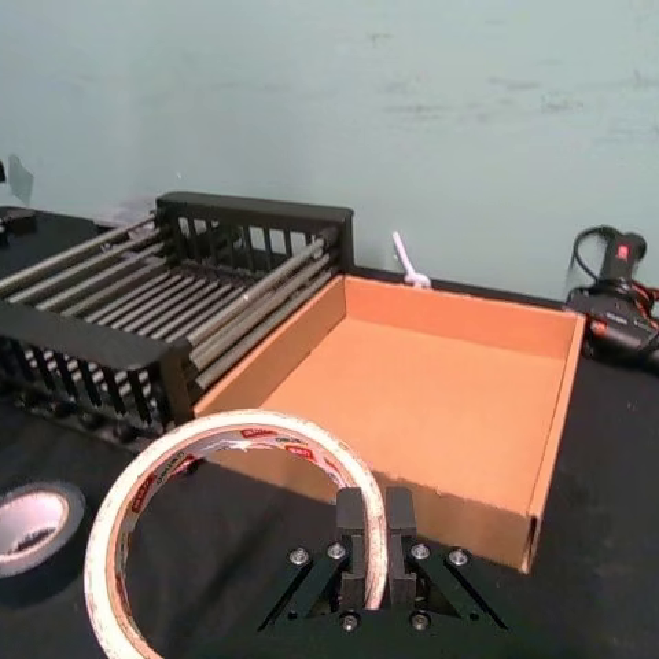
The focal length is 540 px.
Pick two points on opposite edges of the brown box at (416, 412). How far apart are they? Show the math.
Actual size ≈ 20.2 cm
Edges: (231, 371), (558, 444)
Size in the image = √((558 - 231)² + (444 - 371)²) = 335 px
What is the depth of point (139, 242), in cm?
51.5
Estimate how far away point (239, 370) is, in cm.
35.4
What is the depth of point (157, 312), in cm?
48.8
